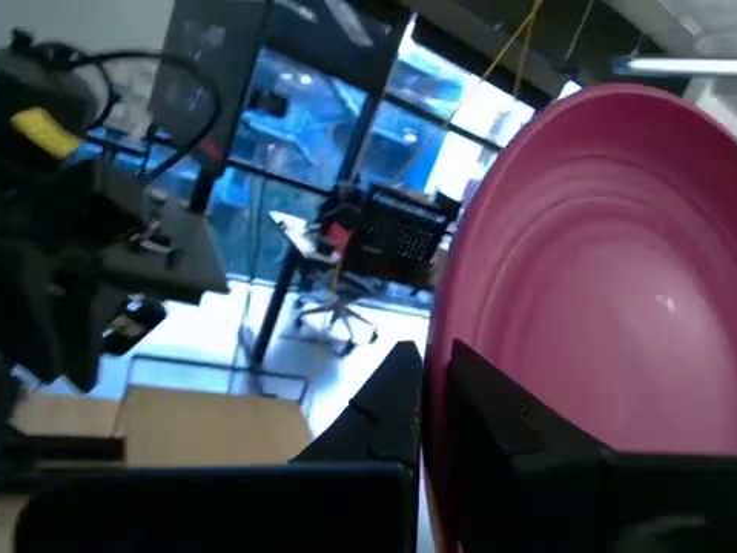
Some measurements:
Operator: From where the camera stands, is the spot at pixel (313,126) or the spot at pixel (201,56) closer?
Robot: Going with the spot at pixel (201,56).
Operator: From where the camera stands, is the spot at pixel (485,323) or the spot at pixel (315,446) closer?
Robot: Going with the spot at pixel (315,446).
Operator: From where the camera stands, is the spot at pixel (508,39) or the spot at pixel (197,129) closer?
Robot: Going with the spot at pixel (197,129).
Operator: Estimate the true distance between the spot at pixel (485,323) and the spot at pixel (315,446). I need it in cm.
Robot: I get 7.8 cm.
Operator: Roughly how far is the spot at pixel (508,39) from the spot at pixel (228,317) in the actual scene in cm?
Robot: I'd say 306.6 cm.
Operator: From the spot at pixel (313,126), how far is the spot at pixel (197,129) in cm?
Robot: About 291.0 cm.
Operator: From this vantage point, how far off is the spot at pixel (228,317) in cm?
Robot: The camera is 329.6 cm from the spot at pixel (228,317).
